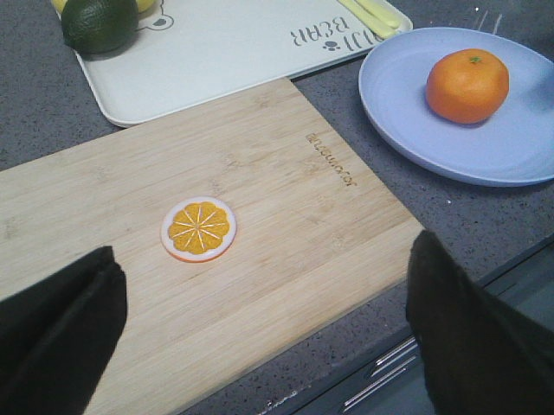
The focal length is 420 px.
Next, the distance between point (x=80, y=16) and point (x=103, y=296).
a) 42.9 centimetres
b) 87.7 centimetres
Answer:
a)
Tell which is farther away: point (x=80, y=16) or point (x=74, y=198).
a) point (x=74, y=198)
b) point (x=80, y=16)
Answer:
b)
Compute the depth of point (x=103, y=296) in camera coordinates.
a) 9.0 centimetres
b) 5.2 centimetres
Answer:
a)
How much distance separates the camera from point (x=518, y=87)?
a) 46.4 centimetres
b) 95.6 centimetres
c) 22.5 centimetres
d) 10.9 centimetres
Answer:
a)
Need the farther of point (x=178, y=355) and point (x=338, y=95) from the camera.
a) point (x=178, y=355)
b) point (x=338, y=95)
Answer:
b)
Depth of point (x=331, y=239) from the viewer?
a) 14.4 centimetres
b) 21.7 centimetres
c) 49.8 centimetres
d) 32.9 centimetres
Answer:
d)
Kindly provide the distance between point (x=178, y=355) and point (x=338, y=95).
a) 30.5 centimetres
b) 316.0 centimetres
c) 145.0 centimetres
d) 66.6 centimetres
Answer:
a)
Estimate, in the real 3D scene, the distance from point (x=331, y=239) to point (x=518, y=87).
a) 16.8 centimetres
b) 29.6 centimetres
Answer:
b)
